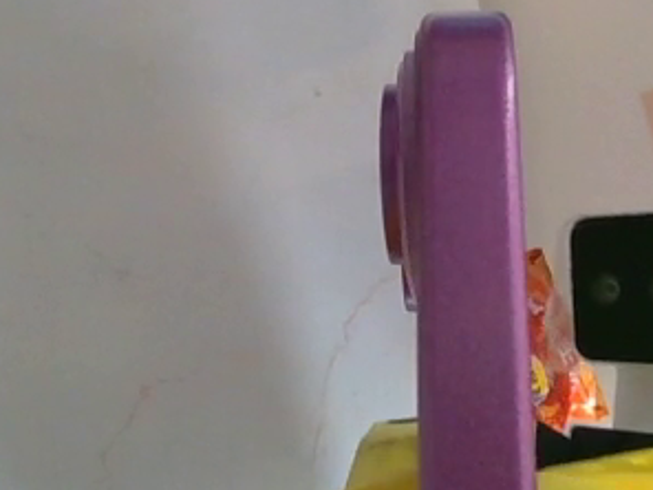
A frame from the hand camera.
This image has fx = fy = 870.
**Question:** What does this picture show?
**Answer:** A purple object that looks like a phone seen edge-on stands in front of a pale surface, with a shiny orange wrapper, a black rounded object and some yellow parts nearby.

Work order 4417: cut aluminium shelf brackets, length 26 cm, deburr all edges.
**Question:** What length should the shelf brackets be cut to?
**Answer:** 26 cm

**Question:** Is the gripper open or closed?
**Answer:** Can't tell from this view

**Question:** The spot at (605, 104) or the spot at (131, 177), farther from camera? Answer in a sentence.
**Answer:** Comparing the spot at (131, 177) and the spot at (605, 104), the more distant object is the spot at (605, 104).

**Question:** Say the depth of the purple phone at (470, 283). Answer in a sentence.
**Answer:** The estimated depth of the purple phone at (470, 283) from the camera is 6.0 cm.

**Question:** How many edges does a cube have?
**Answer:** A cube has twelve edges.

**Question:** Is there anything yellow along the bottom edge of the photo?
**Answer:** Yes

